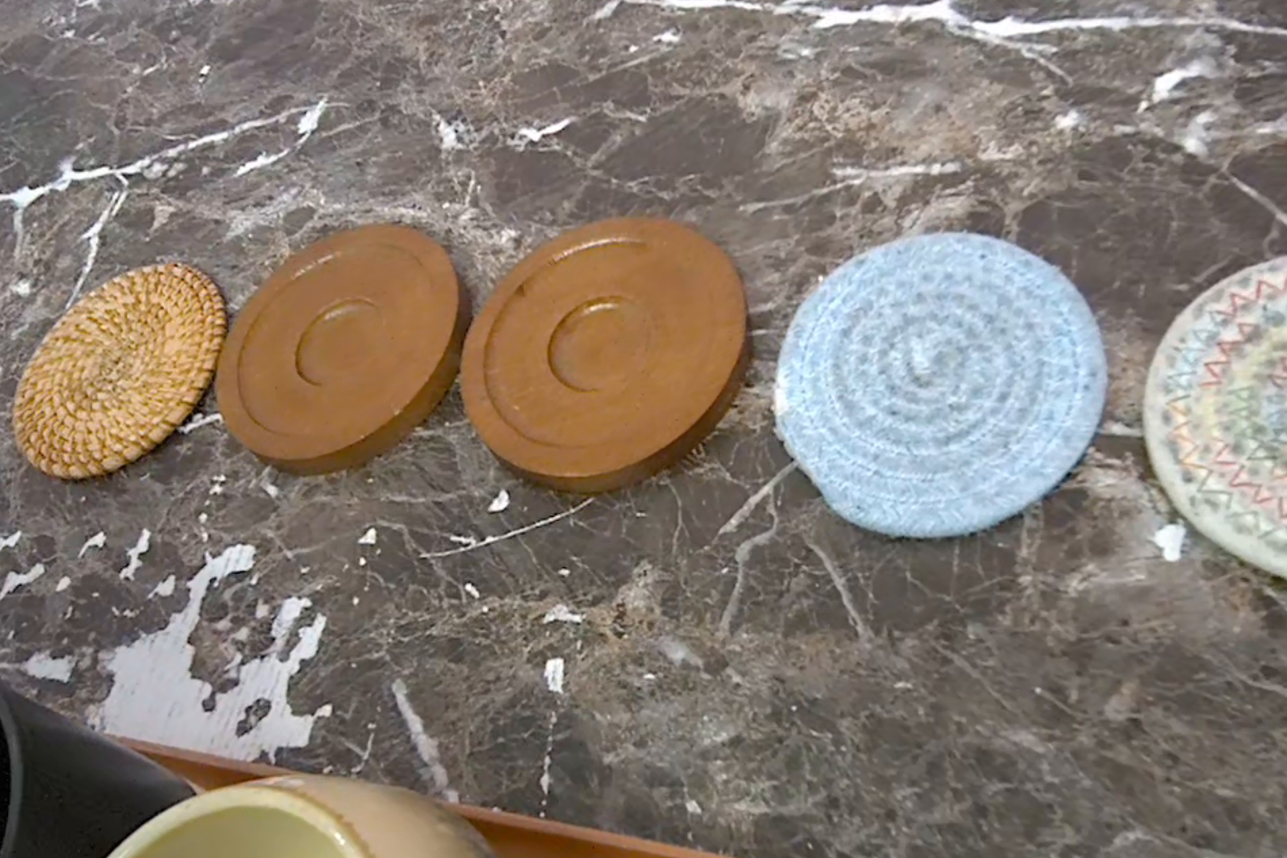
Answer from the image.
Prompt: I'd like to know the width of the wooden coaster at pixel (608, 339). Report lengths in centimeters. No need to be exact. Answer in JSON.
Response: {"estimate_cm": 11}

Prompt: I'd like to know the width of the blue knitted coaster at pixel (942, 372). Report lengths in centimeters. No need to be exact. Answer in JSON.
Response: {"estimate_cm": 10}

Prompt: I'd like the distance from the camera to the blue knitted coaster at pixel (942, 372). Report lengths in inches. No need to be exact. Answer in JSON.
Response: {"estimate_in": 12}

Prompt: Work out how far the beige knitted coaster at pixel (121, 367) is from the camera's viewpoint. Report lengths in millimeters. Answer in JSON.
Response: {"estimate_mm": 405}

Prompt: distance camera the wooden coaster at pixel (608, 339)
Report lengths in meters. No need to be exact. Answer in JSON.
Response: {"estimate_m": 0.34}

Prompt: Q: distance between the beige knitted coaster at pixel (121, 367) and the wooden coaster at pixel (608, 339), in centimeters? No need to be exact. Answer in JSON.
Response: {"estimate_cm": 23}

